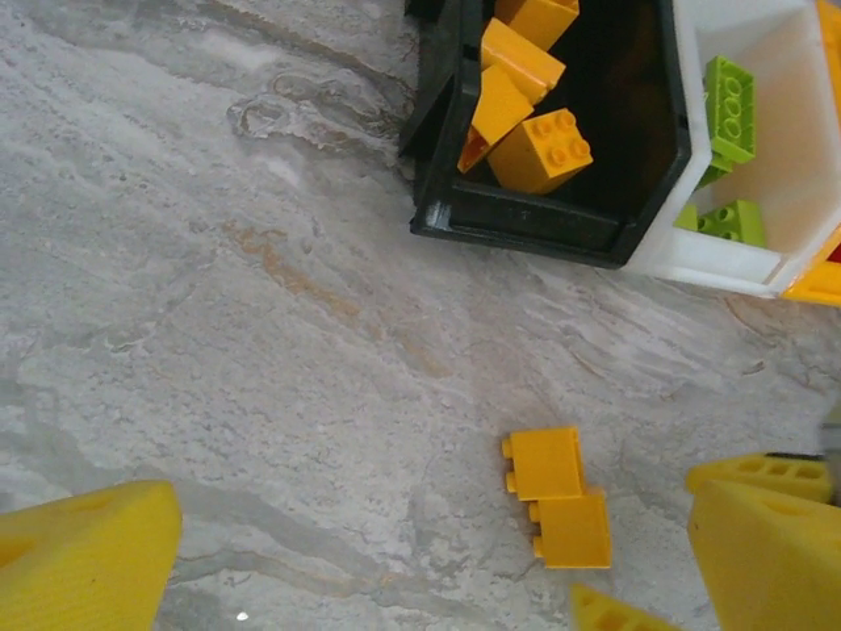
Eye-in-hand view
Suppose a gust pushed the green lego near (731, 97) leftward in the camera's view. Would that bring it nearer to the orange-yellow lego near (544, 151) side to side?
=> Yes
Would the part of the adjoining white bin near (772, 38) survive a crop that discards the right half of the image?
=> No
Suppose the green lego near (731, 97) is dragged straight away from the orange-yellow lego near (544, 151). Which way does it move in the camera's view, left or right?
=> Right
